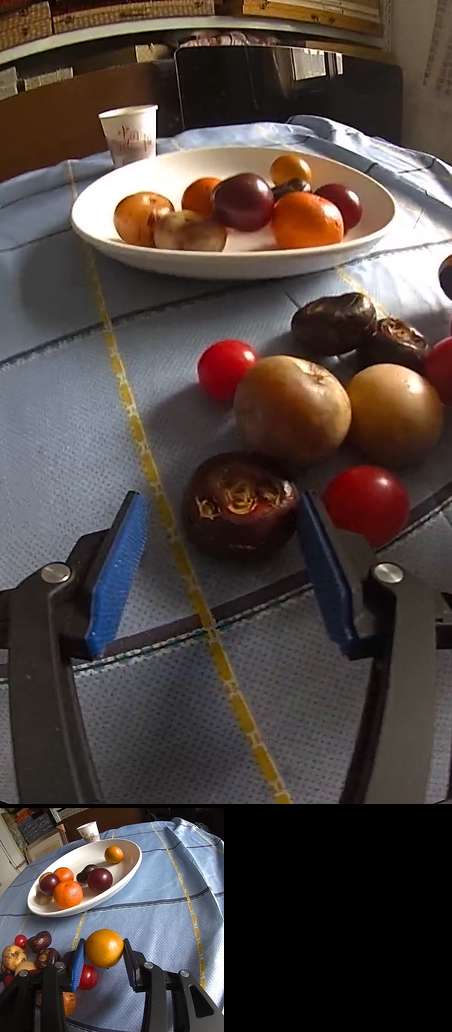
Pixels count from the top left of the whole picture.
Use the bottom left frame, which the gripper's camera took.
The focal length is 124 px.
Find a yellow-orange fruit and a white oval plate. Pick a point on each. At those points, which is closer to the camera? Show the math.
Yellow-orange fruit: pixel (103, 948), depth ≈ 10.2 cm
White oval plate: pixel (84, 858), depth ≈ 31.6 cm
Depths: 10.2 < 31.6
Closer: yellow-orange fruit
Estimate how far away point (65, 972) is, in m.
0.07
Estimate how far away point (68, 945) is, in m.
0.17
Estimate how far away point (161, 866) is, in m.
0.21
